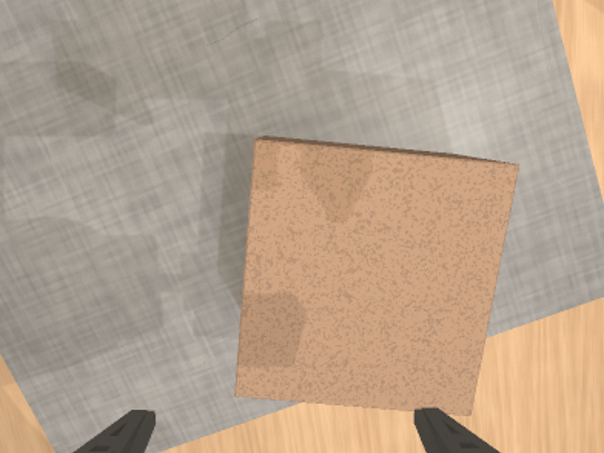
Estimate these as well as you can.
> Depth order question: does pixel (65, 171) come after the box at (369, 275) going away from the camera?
yep
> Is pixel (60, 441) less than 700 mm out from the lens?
yep
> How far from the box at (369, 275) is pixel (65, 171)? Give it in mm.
It comes to 180 mm.
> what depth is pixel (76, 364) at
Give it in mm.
About 276 mm from the camera.
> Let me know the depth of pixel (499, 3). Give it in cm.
Somewhere near 23.9 cm.
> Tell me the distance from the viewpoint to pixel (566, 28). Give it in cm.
It's 24.2 cm away.
